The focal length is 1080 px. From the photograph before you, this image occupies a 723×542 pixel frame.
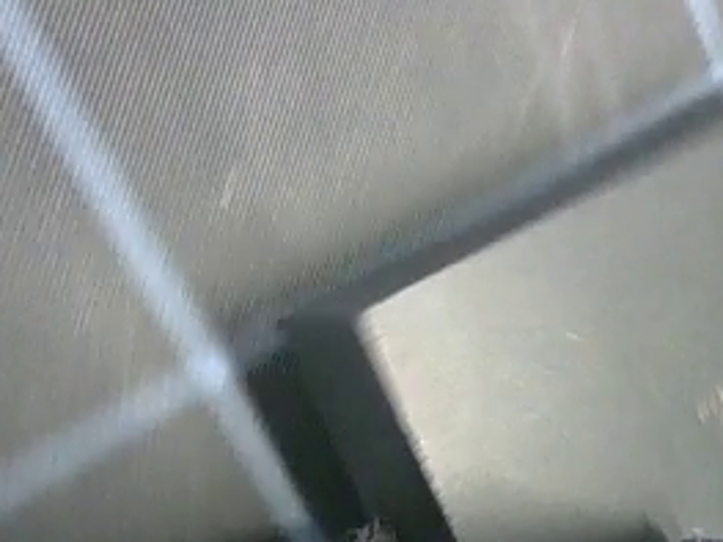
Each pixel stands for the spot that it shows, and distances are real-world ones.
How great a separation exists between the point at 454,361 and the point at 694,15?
0.09 meters

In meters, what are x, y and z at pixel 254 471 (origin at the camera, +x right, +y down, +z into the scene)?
(-0.014, 0.027, 0.145)

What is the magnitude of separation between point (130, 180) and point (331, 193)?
0.03 metres

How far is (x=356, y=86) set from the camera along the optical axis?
155 mm

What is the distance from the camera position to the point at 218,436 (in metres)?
0.14

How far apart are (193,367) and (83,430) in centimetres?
1.5

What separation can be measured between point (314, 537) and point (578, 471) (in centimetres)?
3.7

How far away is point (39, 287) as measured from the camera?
13.6 cm

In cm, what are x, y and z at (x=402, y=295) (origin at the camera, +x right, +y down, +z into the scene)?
(0.5, 0.3, 12.9)

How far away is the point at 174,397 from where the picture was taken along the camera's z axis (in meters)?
0.14

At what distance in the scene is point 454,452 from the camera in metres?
0.13

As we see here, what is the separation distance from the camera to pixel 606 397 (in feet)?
0.47

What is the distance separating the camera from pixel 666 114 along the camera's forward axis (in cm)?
17.9

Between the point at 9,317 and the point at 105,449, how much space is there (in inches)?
0.74

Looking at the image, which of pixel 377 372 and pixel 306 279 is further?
pixel 306 279

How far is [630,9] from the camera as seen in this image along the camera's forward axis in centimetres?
17.7

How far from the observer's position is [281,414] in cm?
14.7

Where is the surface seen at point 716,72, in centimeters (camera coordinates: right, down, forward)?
(6.1, -3.4, 18.4)

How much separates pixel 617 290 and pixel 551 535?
0.03 m
